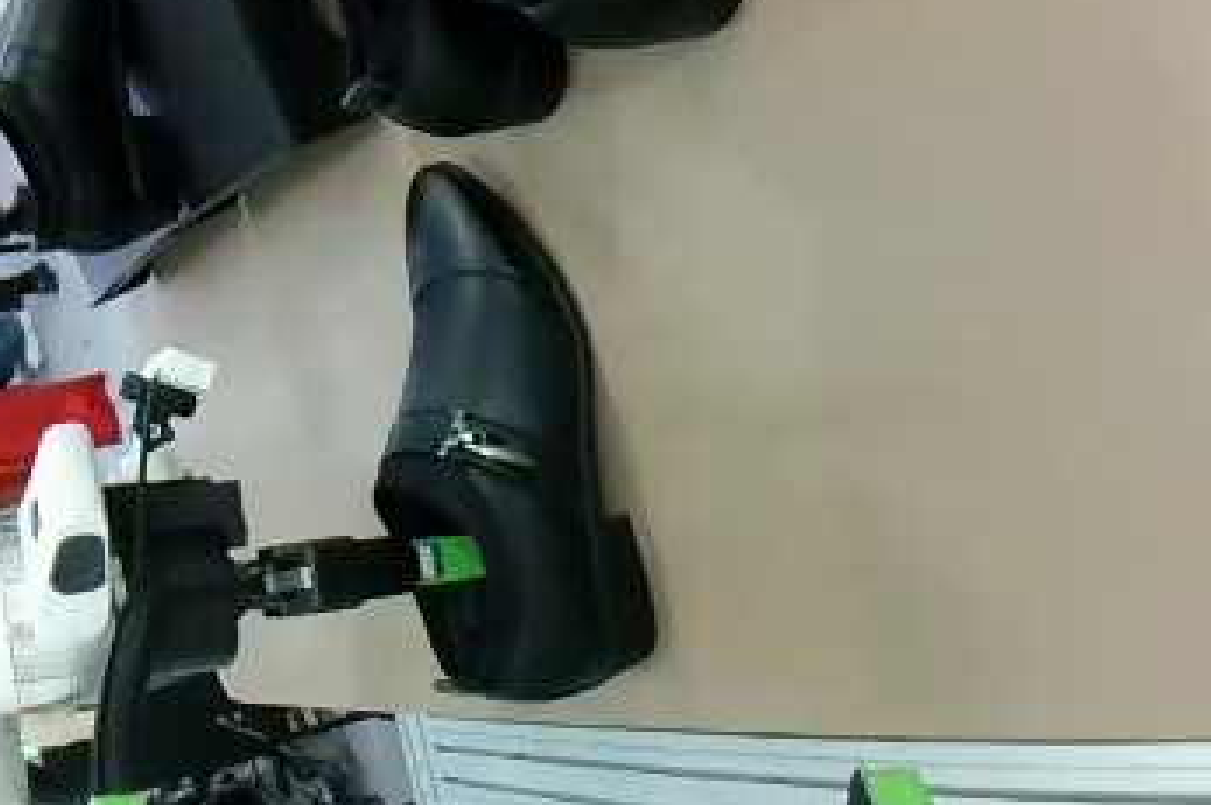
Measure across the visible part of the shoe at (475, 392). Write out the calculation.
Real size: about 27.1 cm
Opposite edges: (421, 172), (550, 699)
Size in the image = sqrt((550 - 421)^2 + (699 - 172)^2) = 543 px
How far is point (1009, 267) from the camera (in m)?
0.402
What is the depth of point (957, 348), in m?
0.426
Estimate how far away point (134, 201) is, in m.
0.816
